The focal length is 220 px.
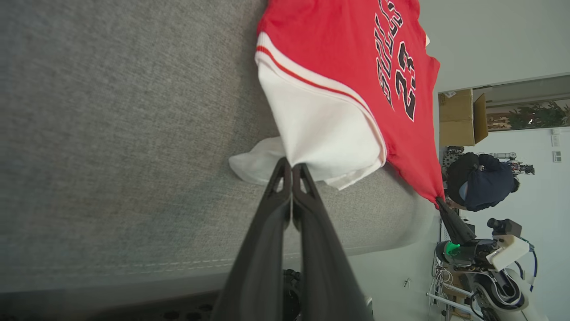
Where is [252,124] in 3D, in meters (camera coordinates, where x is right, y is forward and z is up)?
(-0.019, 0.128, 0.017)

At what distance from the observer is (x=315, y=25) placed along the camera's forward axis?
159mm

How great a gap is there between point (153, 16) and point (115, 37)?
0.018m

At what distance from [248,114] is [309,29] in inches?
3.24

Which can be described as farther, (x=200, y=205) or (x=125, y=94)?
(x=200, y=205)

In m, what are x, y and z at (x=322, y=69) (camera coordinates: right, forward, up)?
(0.028, 0.163, 0.064)

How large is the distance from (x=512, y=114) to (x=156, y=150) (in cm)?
447.1

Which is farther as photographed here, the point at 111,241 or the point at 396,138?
the point at 396,138

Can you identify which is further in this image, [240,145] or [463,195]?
[463,195]

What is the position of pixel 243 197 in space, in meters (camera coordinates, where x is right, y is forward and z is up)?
(-0.025, 0.132, -0.026)

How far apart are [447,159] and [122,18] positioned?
2.803m

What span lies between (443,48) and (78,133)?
3.544 feet

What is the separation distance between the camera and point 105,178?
0.085 metres

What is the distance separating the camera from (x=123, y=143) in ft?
0.286

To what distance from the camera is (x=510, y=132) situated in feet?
9.061

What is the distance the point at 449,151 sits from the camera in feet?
7.351

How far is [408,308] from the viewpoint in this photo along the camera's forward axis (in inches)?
55.38

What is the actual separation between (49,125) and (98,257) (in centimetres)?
5.6

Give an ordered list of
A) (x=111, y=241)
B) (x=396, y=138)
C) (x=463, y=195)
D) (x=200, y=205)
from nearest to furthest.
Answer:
(x=111, y=241) < (x=200, y=205) < (x=396, y=138) < (x=463, y=195)

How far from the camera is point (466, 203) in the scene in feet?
6.065

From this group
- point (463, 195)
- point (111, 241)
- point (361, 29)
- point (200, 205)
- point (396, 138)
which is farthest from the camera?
point (463, 195)

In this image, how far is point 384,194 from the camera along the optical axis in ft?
0.907

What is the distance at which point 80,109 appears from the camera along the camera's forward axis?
0.077 meters
